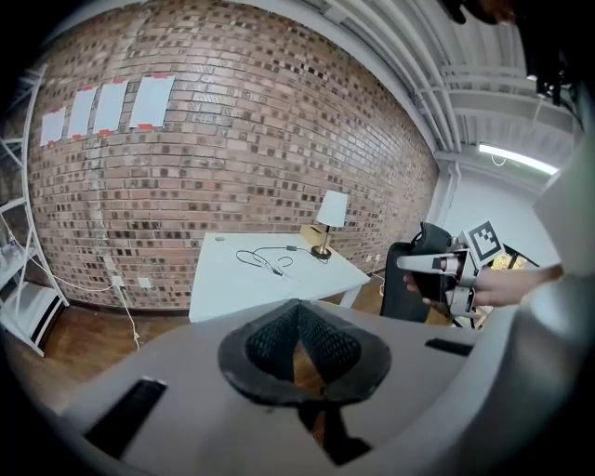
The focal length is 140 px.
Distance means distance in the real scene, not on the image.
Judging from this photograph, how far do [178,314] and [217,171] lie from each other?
3.815ft

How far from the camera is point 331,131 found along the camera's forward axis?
0.890 m

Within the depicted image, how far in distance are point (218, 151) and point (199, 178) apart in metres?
0.183

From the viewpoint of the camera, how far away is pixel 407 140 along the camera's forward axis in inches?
53.16

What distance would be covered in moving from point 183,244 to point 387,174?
197.6 centimetres

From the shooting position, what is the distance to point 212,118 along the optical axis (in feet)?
1.815

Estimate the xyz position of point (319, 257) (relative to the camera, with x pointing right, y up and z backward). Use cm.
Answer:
(12.2, -14.6, -79.7)

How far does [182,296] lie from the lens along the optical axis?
0.835 meters

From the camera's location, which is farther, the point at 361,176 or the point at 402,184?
the point at 402,184

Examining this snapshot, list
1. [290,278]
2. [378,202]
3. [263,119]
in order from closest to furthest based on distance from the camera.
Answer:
1. [290,278]
2. [263,119]
3. [378,202]

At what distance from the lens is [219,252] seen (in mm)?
636

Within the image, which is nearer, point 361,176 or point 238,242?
point 238,242

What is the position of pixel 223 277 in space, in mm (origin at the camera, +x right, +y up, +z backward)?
(-288, -173, -490)

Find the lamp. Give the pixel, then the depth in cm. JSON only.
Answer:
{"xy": [331, 213], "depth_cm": 71.6}

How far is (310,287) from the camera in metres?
0.552

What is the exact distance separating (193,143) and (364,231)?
5.626 ft

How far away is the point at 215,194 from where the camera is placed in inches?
28.73

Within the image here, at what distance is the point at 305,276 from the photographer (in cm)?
61.7
